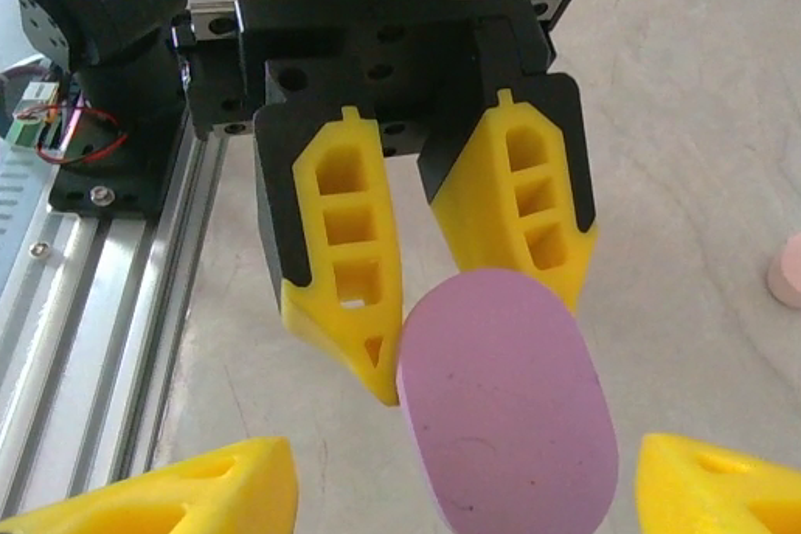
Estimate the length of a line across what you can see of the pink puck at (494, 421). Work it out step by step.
Actual size ≈ 3.9 cm
Endpoints: (418, 448), (599, 385)
Size in the image = sqrt((599 - 418)^2 + (448 - 385)^2) = 192 px
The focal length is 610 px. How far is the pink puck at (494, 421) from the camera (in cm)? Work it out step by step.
Depth = focal length * actual size / size in the image = 610 * 3.9 / 192 = 12.4 cm
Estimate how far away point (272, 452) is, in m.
0.08
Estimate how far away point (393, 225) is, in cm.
13.3
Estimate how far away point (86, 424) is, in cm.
33.7
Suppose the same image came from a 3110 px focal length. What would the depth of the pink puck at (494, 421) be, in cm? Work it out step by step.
Depth = focal length * actual size / size in the image = 3110 * 3.9 / 192 = 63.2 cm
